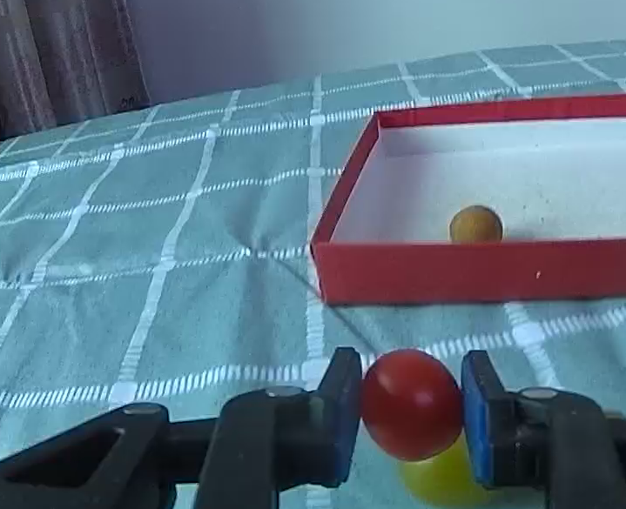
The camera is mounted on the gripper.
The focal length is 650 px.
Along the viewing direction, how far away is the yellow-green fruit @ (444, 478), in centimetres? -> 18.6 centimetres
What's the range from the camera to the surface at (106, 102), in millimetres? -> 1357 millimetres
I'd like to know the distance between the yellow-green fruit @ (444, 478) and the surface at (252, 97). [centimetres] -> 54.8 centimetres
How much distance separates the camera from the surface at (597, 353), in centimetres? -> 24.5 centimetres
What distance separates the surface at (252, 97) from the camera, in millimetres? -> 671 millimetres
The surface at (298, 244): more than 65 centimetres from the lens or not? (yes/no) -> no
